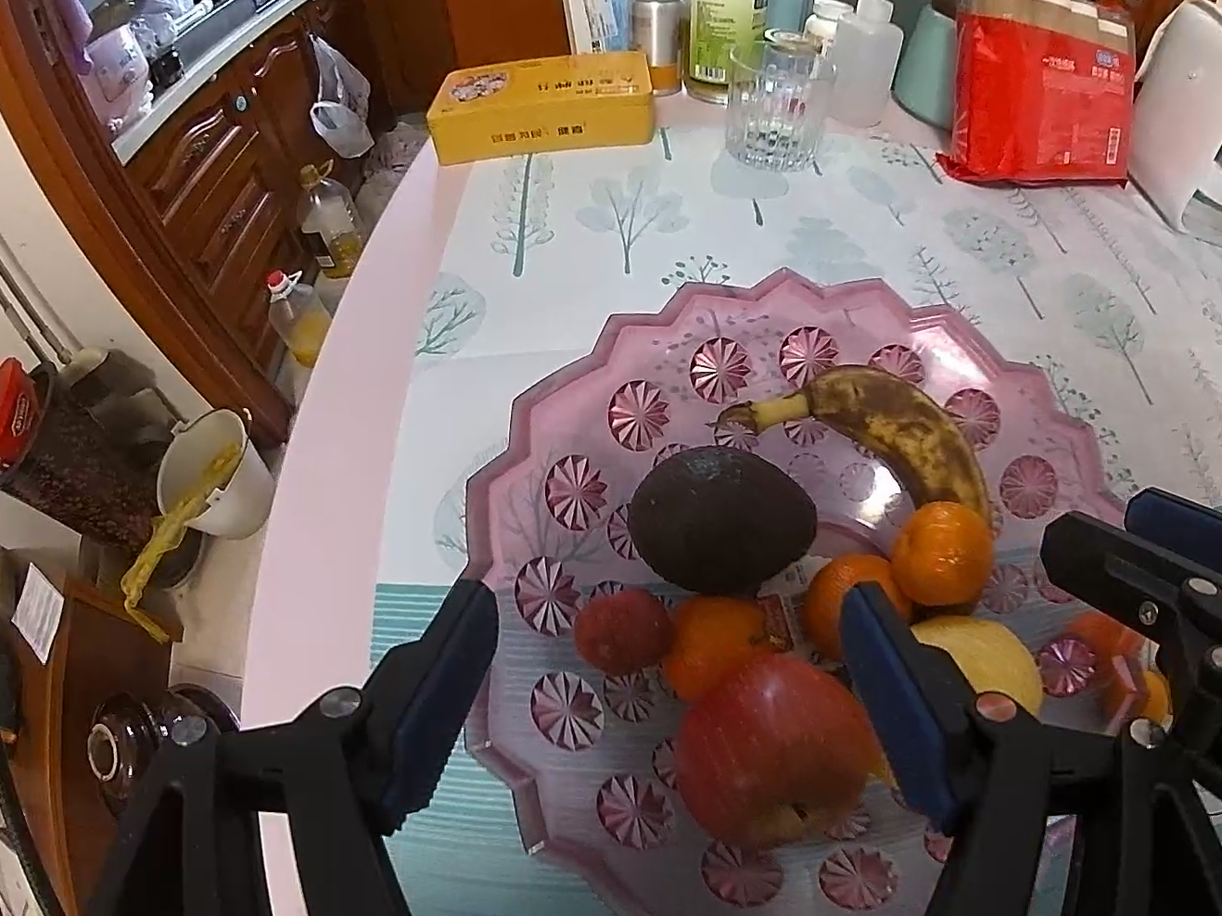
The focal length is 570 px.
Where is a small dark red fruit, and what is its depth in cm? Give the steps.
Location: (624, 631)
Edges: (576, 647), (670, 616)
Size in pixels = sqrt((670 - 576)**2 + (647 - 616)**2) = 99 px
Physical size ~ 3.5 cm
Distance from the camera = focal length * physical size / size in pixels = 570 * 3.5 / 99 = 20.2 cm
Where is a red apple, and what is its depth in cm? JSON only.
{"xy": [772, 747], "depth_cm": 14.4}
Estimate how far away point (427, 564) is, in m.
0.249
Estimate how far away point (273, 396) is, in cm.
106.0
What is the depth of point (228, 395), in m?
0.932
